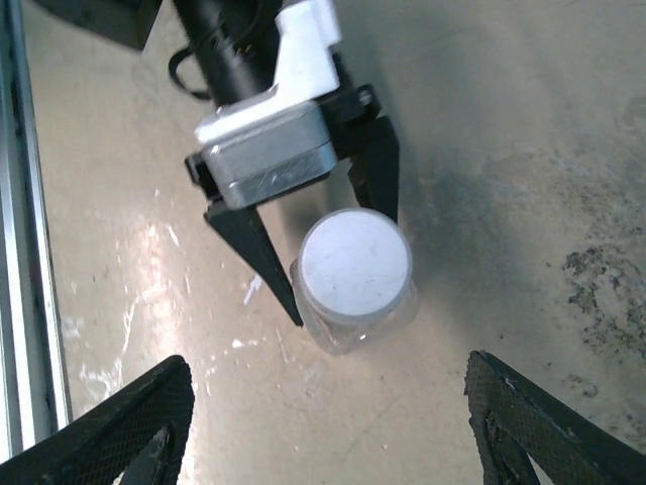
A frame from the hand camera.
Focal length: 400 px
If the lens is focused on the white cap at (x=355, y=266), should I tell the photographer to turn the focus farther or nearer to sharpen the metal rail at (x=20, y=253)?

farther

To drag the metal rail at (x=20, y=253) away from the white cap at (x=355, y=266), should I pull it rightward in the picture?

no

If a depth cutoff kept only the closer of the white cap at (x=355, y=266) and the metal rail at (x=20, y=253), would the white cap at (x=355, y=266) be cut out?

no

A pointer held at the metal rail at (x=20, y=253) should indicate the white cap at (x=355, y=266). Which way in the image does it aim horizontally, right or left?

right

